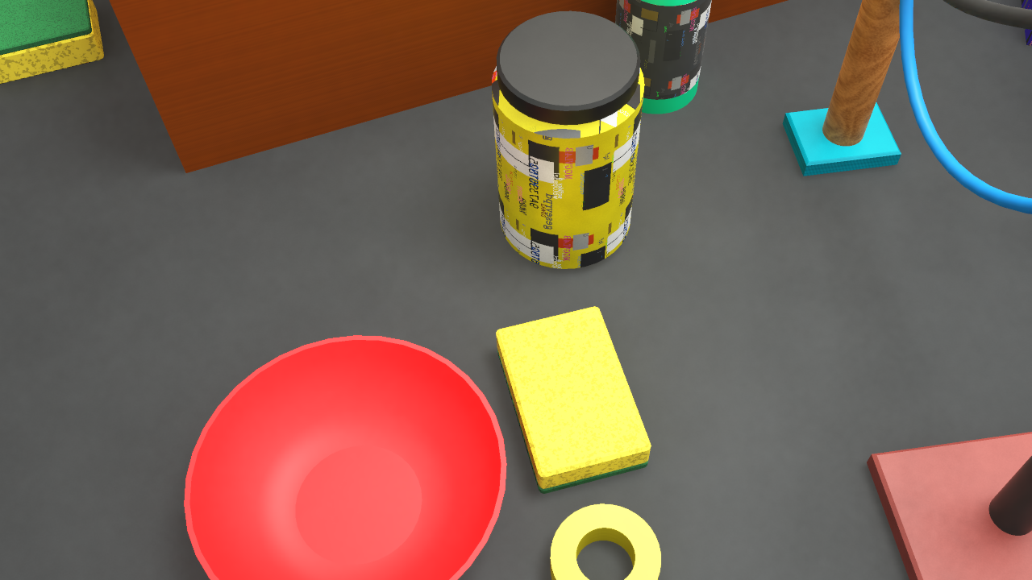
**Can you measure the sponge at 572,399 to the jar at 567,137?
A: 0.09 meters
B: 0.03 meters
C: 0.05 meters
D: 0.15 meters**
D: 0.15 meters

**Hey, how wide's the sponge at 572,399?
A: 0.23 meters
B: 0.07 meters
C: 0.13 meters**
B: 0.07 meters

**Would you mind estimating how wide the jar is?
A: 0.08 meters
B: 0.15 meters
C: 0.27 meters**
A: 0.08 meters

**Let me know the depth of the bowl.
A: 0.60 meters
B: 0.35 meters
C: 1.03 meters**
A: 0.60 meters

**Longest dimension, the sponge at 572,399 vs the jar: which is greater?
A: the sponge
B: the jar**
B: the jar

